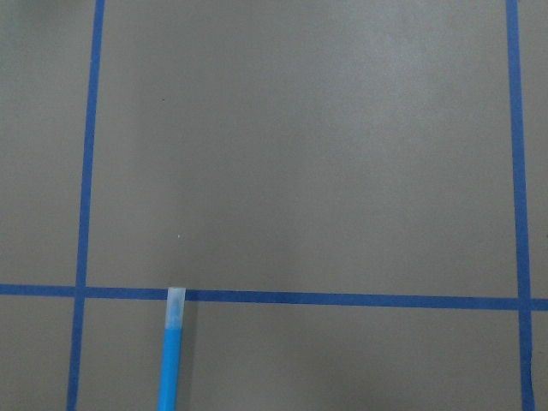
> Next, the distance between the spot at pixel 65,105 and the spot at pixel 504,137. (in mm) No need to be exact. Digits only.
417
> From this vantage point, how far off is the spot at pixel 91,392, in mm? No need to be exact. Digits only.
359
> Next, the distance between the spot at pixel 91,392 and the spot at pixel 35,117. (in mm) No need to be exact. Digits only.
273
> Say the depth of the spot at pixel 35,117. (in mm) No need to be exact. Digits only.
399
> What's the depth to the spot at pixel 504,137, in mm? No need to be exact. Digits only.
346
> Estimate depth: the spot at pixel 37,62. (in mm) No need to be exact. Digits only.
407
